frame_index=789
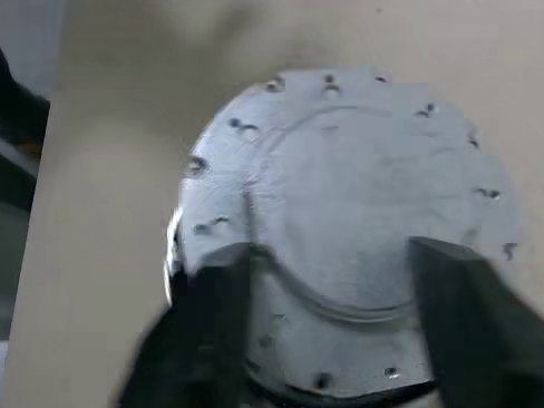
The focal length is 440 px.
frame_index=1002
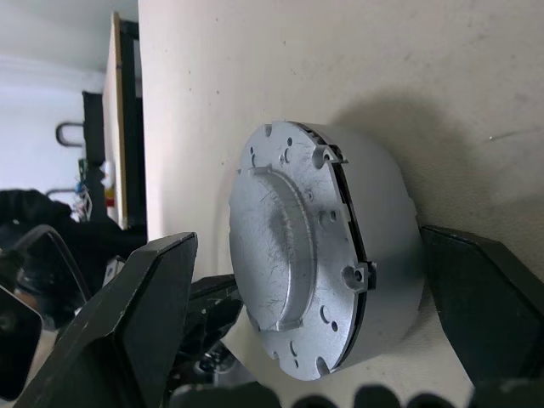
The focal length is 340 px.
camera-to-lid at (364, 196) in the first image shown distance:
10.8 centimetres.
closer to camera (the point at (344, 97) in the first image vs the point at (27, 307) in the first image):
The point at (344, 97) in the first image.
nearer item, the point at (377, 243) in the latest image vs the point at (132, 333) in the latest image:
The point at (132, 333) in the latest image.
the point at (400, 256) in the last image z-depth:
8.6 centimetres.
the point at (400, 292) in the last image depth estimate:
8.8 centimetres.
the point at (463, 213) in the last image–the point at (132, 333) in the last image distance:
8.9 centimetres.
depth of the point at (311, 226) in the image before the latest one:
10.5 centimetres.
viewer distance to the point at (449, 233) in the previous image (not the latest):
10.6 centimetres.
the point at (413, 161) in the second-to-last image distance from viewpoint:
11.3 centimetres.
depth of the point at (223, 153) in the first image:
11.3 centimetres.
